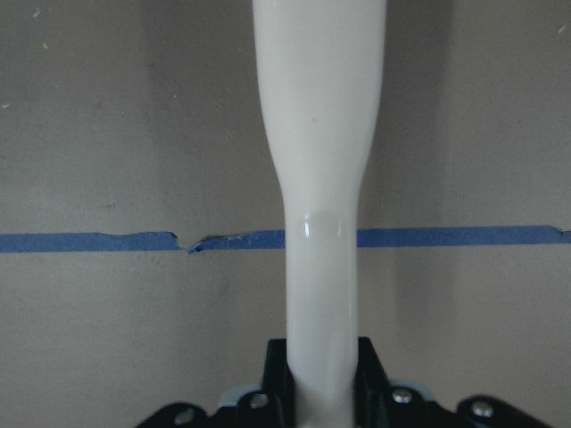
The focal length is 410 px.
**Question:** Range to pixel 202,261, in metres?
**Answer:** roughly 0.209 metres

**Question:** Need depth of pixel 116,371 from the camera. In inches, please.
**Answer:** roughly 9.0 inches

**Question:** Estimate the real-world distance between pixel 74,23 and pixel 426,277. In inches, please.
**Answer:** roughly 7.9 inches

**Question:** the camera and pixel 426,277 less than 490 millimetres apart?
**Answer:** yes

